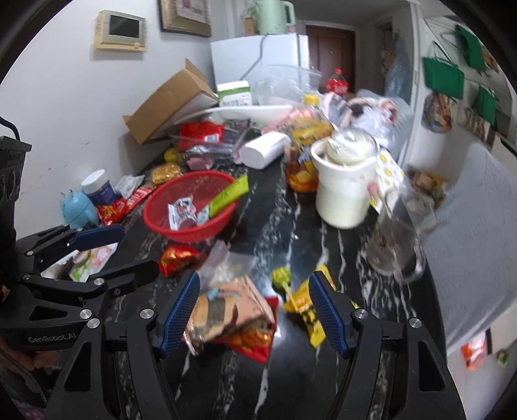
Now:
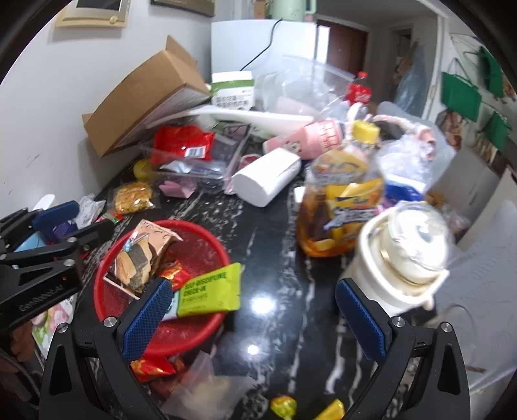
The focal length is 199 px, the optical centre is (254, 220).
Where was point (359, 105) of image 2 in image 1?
[332, 94]
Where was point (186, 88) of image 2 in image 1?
[203, 93]
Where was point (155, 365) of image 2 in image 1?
[185, 250]
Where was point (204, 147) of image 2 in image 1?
[218, 134]
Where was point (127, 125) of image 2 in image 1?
[162, 120]
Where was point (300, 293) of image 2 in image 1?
[290, 211]
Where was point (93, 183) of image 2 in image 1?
[129, 169]
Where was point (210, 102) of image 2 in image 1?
[218, 106]
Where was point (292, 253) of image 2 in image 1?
[284, 190]
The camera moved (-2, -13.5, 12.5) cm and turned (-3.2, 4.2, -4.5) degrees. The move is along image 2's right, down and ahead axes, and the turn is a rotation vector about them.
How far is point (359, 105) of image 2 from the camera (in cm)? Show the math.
Match in image 1: (332, 94)
Lens distortion: too large to triangulate
Depth ≈ 41.7 cm
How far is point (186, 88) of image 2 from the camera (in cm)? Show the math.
Match in image 1: (203, 93)
Lens distortion: too large to triangulate
Depth ≈ 28.0 cm
